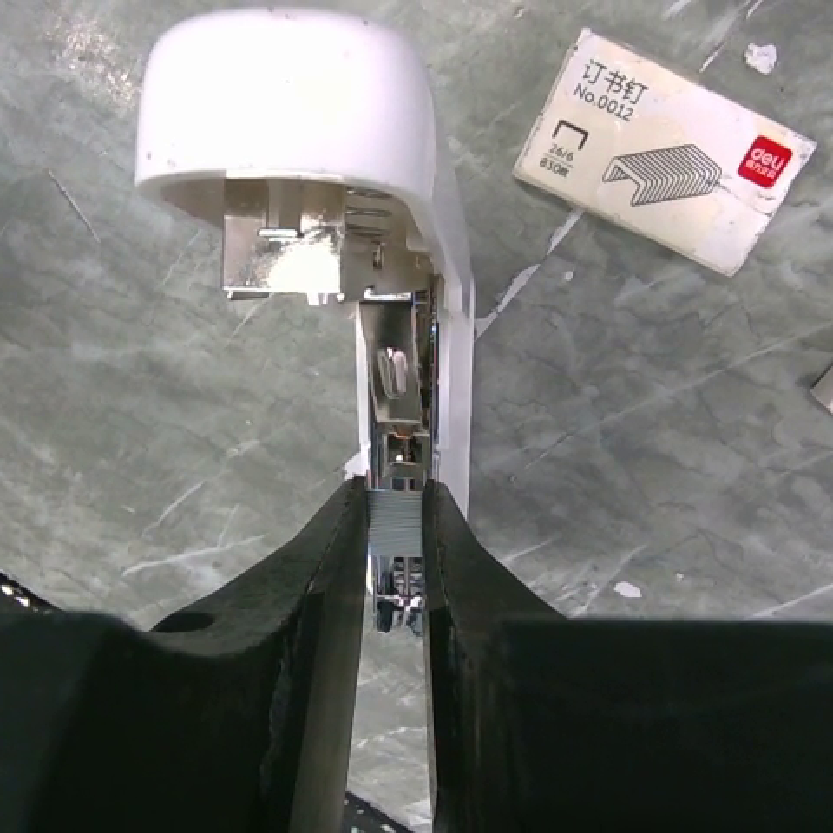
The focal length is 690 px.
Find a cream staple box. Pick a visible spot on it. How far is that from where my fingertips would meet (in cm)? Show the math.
Where the fingertips would meet: pixel (394, 498), depth ≈ 14.9 cm
Cream staple box: pixel (632, 143), depth ≈ 14.1 cm
Forward = object depth - fingertip depth = 14.1 - 14.9 = -0.8 cm
Right of the fingertips ≈ 5.0 cm
Down from the fingertips ≈ -7.5 cm
Distance = sqrt(forward^2 + right^2 + down^2) = sqrt((-0.8)^2 + 5.0^2 + (-7.5)^2) = 9.0 cm
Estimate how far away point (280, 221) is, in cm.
6.7
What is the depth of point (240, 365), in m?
0.19
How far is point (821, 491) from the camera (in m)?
0.18
